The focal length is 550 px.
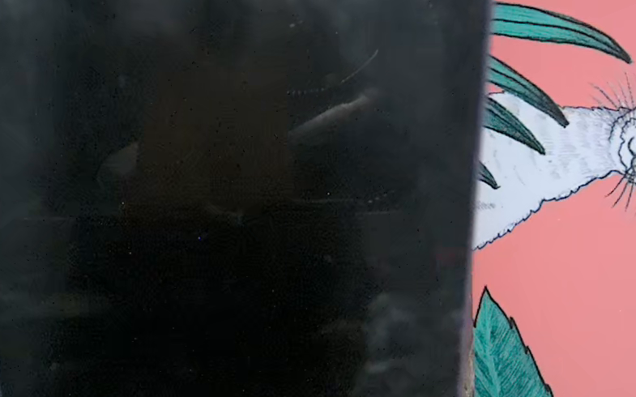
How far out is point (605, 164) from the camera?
0.498 m

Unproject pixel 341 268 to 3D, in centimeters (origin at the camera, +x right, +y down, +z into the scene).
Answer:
(0.3, 0.9, 7.9)

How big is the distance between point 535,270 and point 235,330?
1.624 feet

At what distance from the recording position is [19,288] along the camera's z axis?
0.234 feet

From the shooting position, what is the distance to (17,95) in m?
0.063

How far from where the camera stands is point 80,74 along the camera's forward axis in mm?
64

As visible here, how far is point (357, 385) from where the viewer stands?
85mm

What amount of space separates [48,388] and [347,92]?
5.9 centimetres

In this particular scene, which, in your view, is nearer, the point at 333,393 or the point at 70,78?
the point at 70,78

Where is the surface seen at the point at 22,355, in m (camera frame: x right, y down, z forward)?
(-0.043, 0.021, 0.075)

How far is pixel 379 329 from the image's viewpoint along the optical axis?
8.3cm

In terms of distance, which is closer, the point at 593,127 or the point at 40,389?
the point at 40,389

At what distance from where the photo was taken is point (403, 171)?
7.6cm

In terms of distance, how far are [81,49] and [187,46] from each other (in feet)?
0.043

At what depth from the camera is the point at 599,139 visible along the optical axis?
0.499 meters

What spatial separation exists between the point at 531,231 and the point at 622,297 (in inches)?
3.21

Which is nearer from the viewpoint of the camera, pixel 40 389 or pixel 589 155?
pixel 40 389

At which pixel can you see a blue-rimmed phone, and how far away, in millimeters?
(213,163), 71 millimeters
